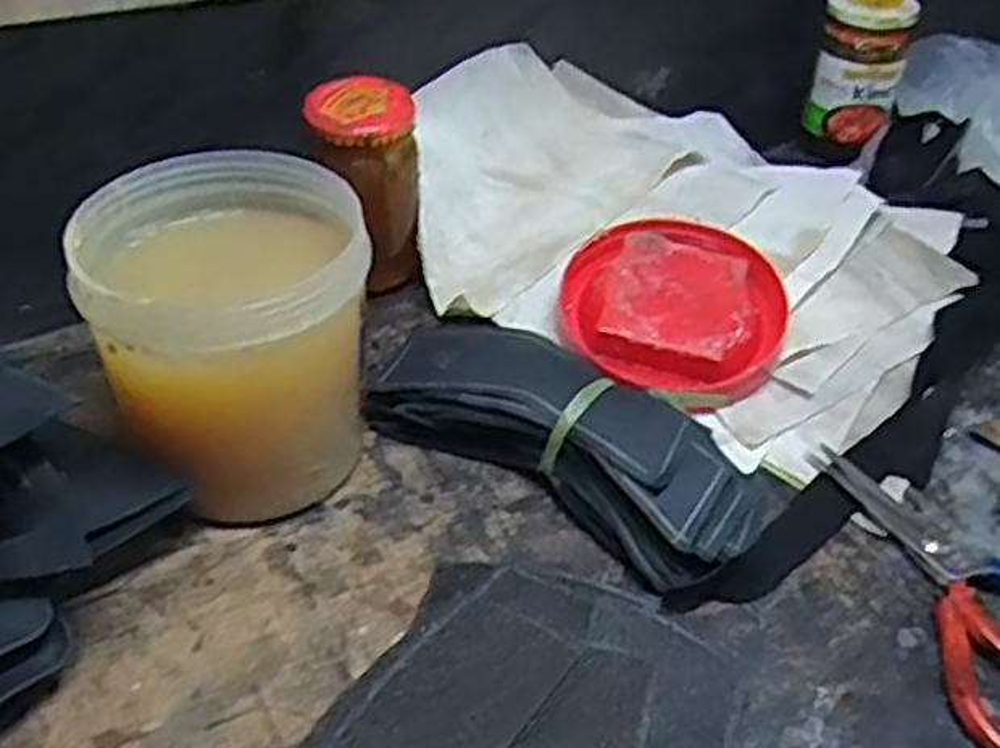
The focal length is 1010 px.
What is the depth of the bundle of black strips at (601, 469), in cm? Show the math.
Edge pixels: (403, 350), (750, 546)
Physical size ≈ 18.9 cm
Size in the image = sqrt((750 - 403)^2 + (546 - 350)^2) = 399 px
Depth = focal length * physical size / size in the image = 1010 * 18.9 / 399 = 47.8 cm
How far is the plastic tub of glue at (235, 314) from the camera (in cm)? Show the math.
Edge pixels: (216, 150), (216, 524)
Physical size ≈ 17.0 cm
Size in the image = 524 - 150 = 374 px
Depth = focal length * physical size / size in the image = 1010 * 17.0 / 374 = 45.9 cm
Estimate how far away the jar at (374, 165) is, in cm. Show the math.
Edge pixels: (339, 78), (410, 279)
Physical size ≈ 12.1 cm
Size in the image = sqrt((410 - 339)^2 + (279 - 78)^2) = 213 px
Depth = focal length * physical size / size in the image = 1010 * 12.1 / 213 = 57.4 cm
